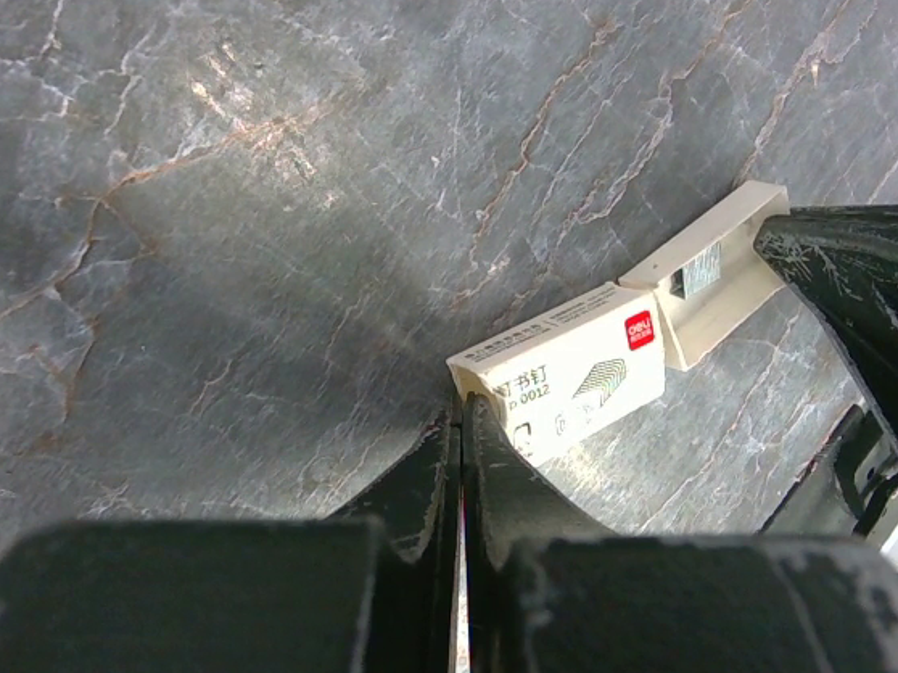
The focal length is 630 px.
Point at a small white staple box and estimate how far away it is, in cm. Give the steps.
Pixel: (580, 366)
Endpoints: (542, 315), (597, 430)
Size in pixels = √((597 - 542)² + (430 - 315)²) = 127 px
Actual size ≈ 3.2 cm
Distance from the camera = focal length × actual size / size in pixels = 630 × 3.2 / 127 = 15.9 cm
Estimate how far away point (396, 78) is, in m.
0.121
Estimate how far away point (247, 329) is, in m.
0.120
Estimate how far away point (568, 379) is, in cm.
14.7
